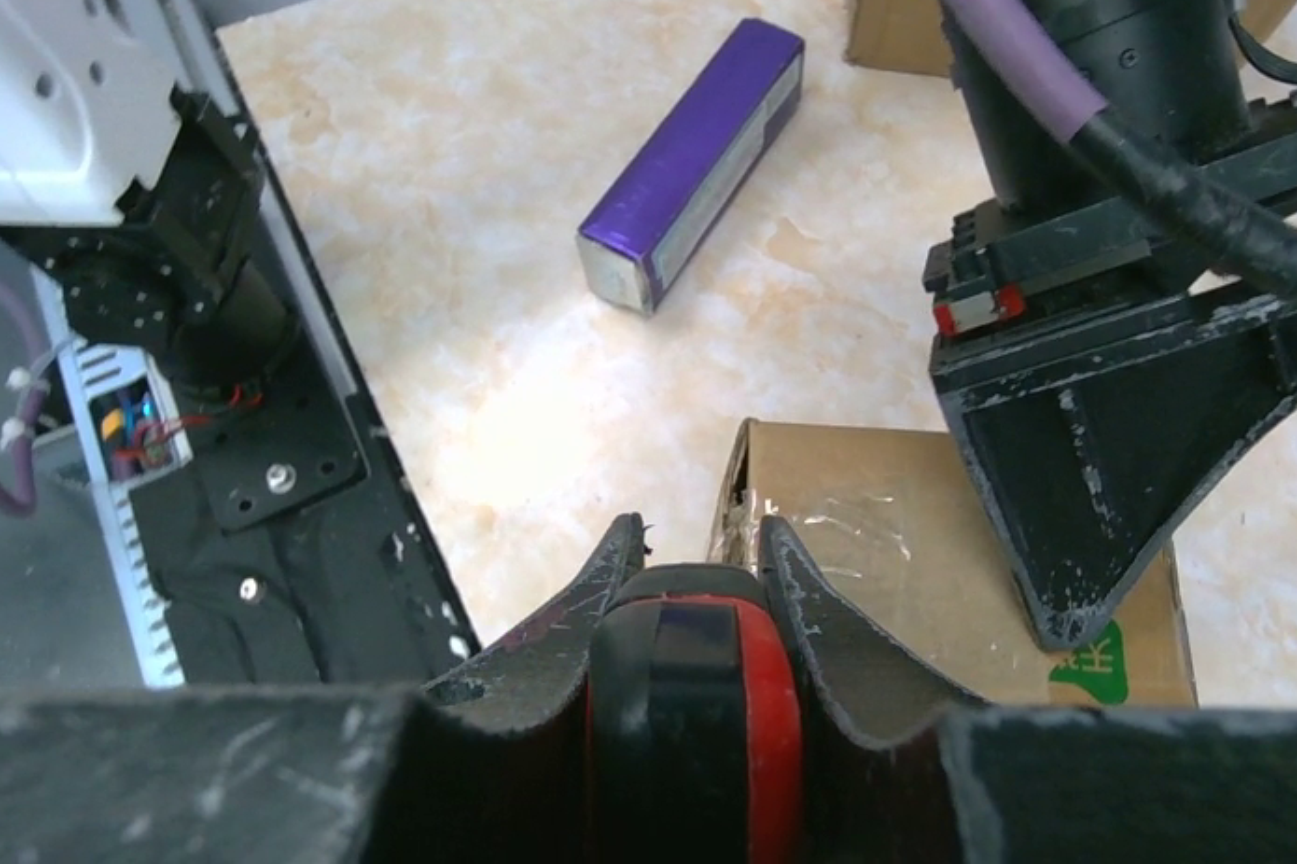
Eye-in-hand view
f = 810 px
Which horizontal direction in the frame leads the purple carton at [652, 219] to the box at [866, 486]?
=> right
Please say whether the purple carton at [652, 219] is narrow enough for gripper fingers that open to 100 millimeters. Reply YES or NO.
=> YES
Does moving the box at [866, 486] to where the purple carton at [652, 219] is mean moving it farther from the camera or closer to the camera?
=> farther
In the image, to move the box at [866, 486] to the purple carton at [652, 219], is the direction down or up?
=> up
